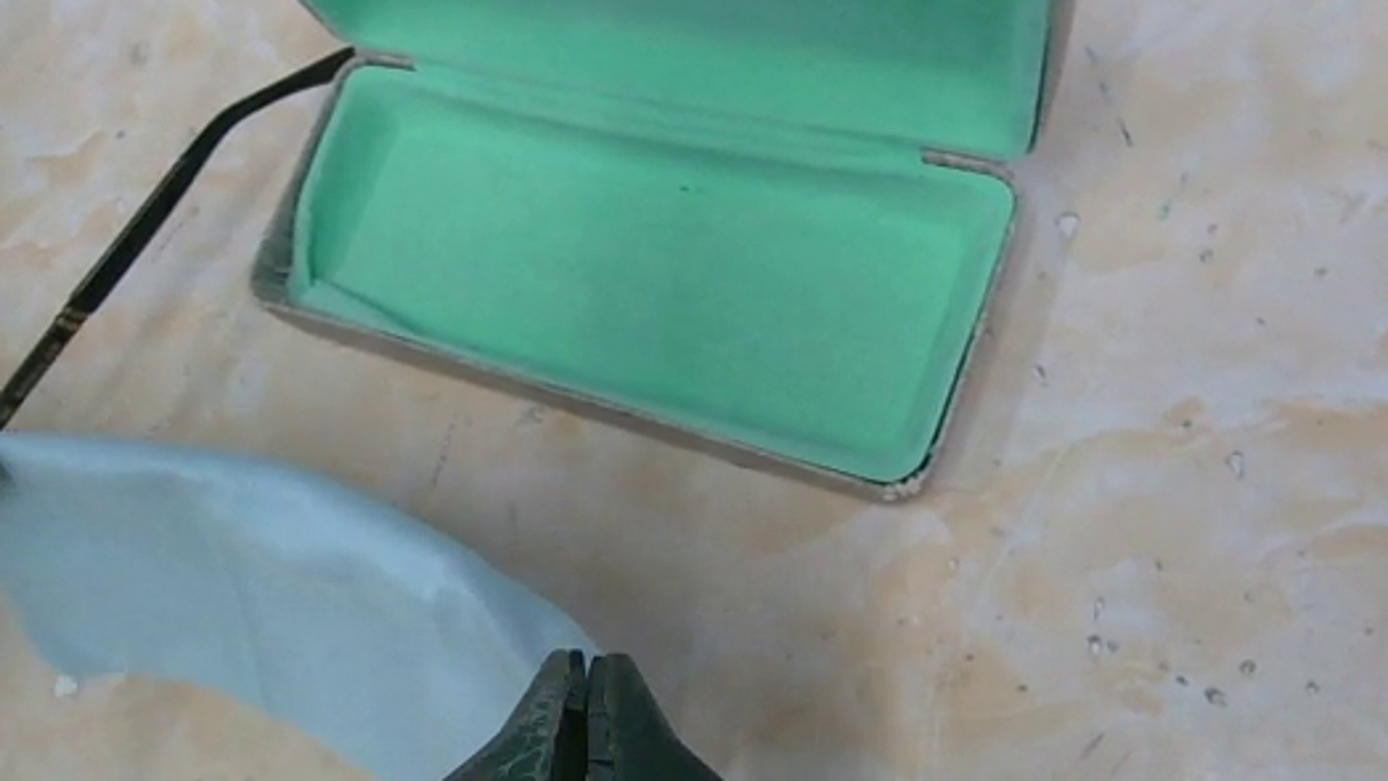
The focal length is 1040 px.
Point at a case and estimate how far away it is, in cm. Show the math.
Pixel: (655, 162)
Endpoints: (284, 198), (1013, 198)
Size in pixels = 1013 - 284 = 729 px
Real size: about 16.2 cm
Distance = focal length * real size / size in pixels = 1040 * 16.2 / 729 = 23.1 cm
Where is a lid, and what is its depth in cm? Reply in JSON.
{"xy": [891, 19], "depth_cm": 16.7}
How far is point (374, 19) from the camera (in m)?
0.230
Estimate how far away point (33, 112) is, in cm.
29.9
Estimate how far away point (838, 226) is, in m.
0.215
